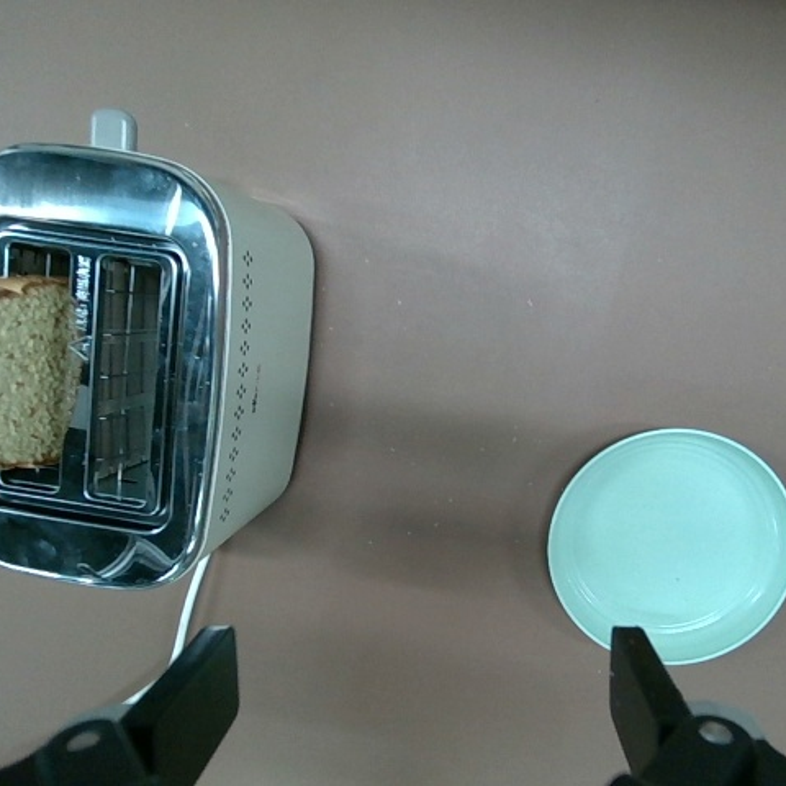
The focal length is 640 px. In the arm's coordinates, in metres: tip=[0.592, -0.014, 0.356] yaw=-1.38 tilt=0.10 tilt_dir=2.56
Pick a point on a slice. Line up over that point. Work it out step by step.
Slice: at (7, 364)
Spot straight below the gripper: (486, 402)
Gap right in the picture ≈ -0.246 m
Gap up in the picture ≈ 0.057 m
Picture right, in the arm's axes = (cos(yaw), sin(yaw)) = (cos(-1.38), sin(-1.38)) = (0.190, -0.982)
Picture up, in the arm's axes = (-sin(yaw), cos(yaw)) = (0.982, 0.190)
Move = gap right · picture right + gap up · picture up = -0.246 · (0.190, -0.982) + 0.057 · (0.982, 0.190) = (0.009, 0.252) m
Target = tip + move = (0.592, -0.014) + (0.009, 0.252) = (0.601, 0.238) m
Distance to move = √(0.009² + 0.252²) = 0.252 m
Already lined up (within 0.02 m)? 0.252 ≥ 0.02, so no
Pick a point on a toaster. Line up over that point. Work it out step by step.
Toaster: at (189, 274)
Spot straight below the gripper: (486, 402)
Gap right in the picture ≈ -0.152 m
Gap up in the picture ≈ 0.103 m
Picture right, in the arm's axes = (cos(yaw), sin(yaw)) = (cos(-1.38), sin(-1.38)) = (0.190, -0.982)
Picture up, in the arm's axes = (-sin(yaw), cos(yaw)) = (0.982, 0.190)
Move = gap right · picture right + gap up · picture up = -0.152 · (0.190, -0.982) + 0.103 · (0.982, 0.190) = (0.072, 0.169) m
Target = tip + move = (0.592, -0.014) + (0.072, 0.169) = (0.664, 0.155) m
Distance to move = √(0.072² + 0.169²) = 0.184 m
Already lined up (within 0.02 m)? 0.184 ≥ 0.02, so no
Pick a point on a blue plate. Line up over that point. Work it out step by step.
Blue plate: at (673, 539)
Spot straight below the gripper: (486, 402)
Gap right in the picture ≈ 0.155 m
Gap up in the picture ≈ -0.114 m
Picture right, in the arm's axes = (cos(yaw), sin(yaw)) = (cos(-1.38), sin(-1.38)) = (0.190, -0.982)
Picture up, in the arm's axes = (-sin(yaw), cos(yaw)) = (0.982, 0.190)
Move = gap right · picture right + gap up · picture up = 0.155 · (0.190, -0.982) + (-0.114) · (0.982, 0.190) = (-0.082, -0.174) m
Target = tip + move = (0.592, -0.014) + (-0.082, -0.174) = (0.510, -0.188) m
Distance to move = √((-0.082)² + (-0.174)²) = 0.192 m
Already lined up (within 0.02 m)? 0.192 ≥ 0.02, so no
